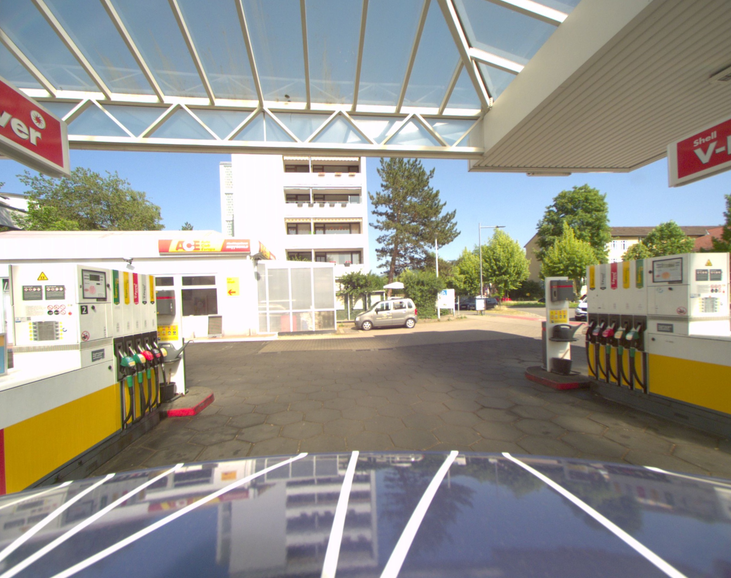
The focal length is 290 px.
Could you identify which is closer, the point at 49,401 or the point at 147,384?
the point at 49,401

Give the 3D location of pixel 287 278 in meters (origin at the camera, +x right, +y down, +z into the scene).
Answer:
(-3.69, -0.46, 13.61)

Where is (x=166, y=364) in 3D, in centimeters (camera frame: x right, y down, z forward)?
(-285, 108, 402)

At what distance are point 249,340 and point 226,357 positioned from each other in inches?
118

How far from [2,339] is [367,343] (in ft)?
31.8

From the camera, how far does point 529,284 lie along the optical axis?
6223cm

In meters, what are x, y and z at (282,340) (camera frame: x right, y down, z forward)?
(-3.64, 2.26, 12.45)

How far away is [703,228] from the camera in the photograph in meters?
68.2

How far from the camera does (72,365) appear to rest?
2.46 m

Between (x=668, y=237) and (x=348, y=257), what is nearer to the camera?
(x=348, y=257)

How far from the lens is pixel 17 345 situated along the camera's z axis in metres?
2.34

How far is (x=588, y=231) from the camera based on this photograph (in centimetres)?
5198

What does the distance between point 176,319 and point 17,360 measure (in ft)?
6.92

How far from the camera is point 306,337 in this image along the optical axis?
13.6 m

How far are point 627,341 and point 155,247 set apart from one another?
49.5 ft

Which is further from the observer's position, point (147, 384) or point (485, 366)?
point (485, 366)

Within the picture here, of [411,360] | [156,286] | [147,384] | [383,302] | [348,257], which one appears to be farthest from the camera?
[348,257]

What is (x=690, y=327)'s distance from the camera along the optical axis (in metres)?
3.29

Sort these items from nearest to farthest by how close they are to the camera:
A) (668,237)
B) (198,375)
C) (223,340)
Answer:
(198,375)
(223,340)
(668,237)

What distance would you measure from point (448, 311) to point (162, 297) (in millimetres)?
20121

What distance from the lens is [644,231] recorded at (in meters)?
63.6

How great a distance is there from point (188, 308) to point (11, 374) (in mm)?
16452

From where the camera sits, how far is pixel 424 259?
1264 inches
